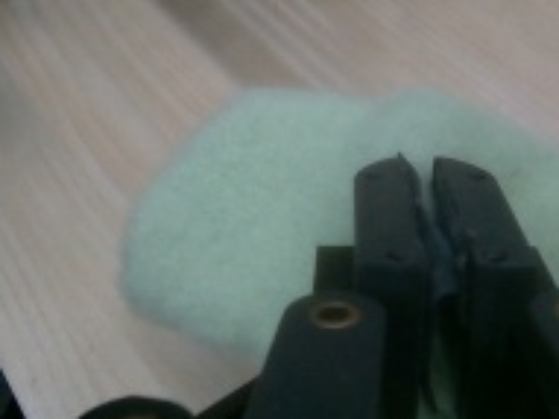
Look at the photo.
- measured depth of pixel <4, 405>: 0.26 meters.
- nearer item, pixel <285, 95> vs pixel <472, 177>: Pixel <472, 177>.
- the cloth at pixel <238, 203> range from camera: 0.17 meters.
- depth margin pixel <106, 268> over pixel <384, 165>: 0.07 meters.
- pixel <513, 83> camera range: 0.17 meters.
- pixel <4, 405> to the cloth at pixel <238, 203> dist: 0.15 meters.
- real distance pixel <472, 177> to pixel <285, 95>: 0.09 meters.
